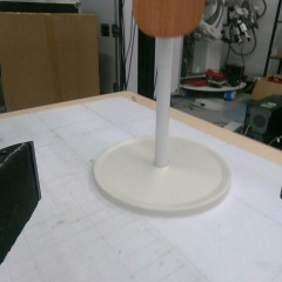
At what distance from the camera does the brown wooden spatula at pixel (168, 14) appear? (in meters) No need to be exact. Depth: 0.28 meters.
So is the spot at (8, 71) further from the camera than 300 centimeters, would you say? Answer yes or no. No
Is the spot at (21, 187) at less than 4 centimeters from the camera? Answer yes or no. No
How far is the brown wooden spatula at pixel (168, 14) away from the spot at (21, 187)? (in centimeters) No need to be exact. 27 centimeters or so.
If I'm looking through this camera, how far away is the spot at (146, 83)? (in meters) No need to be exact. Depth: 1.55 meters.
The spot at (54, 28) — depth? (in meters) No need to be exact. Roughly 1.80 meters.
